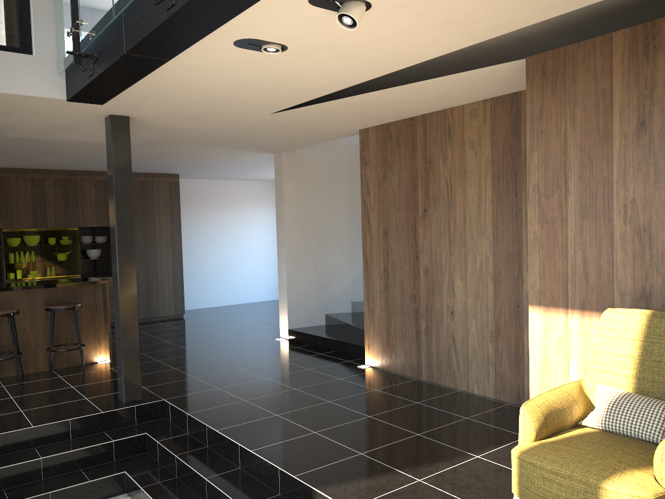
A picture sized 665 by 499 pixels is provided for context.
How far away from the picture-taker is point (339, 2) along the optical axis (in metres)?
2.93

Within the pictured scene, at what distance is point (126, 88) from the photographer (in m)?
4.31

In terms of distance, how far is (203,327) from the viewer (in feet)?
31.7

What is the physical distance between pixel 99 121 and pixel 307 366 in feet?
11.3

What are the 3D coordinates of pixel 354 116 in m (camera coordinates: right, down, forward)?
(0.22, -1.40, 5.74)

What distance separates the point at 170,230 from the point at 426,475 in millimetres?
8137

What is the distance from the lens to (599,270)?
353cm

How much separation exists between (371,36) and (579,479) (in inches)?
100

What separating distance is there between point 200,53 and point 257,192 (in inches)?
365

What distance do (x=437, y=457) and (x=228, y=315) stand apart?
7477 mm

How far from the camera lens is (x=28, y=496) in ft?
14.3

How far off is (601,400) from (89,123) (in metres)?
5.07

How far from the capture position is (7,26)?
64.7 ft

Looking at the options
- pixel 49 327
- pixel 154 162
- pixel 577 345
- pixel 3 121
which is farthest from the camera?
pixel 154 162

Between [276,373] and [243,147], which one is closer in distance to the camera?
[276,373]

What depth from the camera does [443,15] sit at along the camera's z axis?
3.04 metres

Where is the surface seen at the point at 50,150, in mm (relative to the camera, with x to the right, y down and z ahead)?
(-3611, -1372, 7387)

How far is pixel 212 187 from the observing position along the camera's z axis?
1214 centimetres

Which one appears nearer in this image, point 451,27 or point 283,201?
point 451,27

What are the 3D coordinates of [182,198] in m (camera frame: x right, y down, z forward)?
(-3.06, -1.20, 11.76)

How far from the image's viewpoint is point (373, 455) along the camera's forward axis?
4.01 meters

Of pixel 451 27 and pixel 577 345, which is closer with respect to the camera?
pixel 451 27

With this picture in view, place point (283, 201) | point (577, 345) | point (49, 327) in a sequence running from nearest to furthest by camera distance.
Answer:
point (577, 345) < point (49, 327) < point (283, 201)
